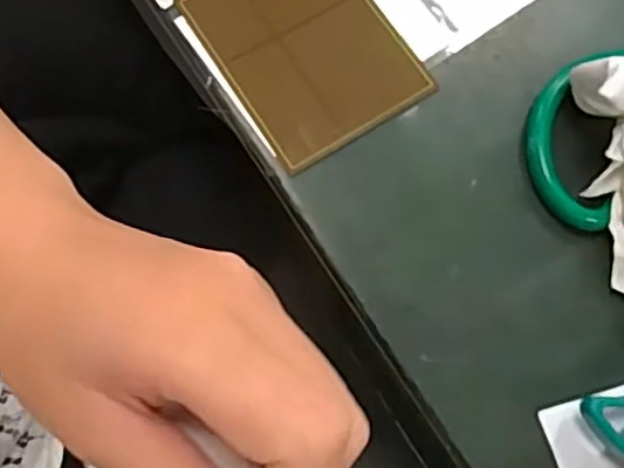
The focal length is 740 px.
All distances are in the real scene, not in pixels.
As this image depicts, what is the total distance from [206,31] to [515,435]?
0.687ft

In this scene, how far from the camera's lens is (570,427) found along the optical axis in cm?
30.3

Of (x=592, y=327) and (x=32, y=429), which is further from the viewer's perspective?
(x=32, y=429)

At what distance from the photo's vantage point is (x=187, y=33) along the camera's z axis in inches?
12.79

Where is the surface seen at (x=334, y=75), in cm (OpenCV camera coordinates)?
(0.9, -7.1, 32.2)

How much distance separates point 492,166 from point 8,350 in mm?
209

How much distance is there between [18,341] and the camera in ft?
0.649

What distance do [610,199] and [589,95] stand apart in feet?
0.145

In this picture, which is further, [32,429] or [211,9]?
[32,429]

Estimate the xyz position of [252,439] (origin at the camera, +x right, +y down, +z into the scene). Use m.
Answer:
(-0.013, 0.043, 0.164)

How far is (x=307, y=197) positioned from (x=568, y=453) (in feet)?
0.457

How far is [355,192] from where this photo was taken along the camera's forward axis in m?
0.316

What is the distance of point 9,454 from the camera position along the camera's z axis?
38.6 cm

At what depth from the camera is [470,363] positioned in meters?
0.302

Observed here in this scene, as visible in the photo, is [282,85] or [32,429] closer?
[282,85]

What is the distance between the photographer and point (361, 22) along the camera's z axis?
33.0 centimetres

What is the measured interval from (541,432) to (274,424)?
170 mm

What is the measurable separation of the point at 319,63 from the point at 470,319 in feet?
0.410

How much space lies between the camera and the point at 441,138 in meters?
0.324

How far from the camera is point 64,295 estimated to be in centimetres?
19.0

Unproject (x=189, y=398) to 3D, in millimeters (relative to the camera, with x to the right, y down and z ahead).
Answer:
(-28, 36, 169)
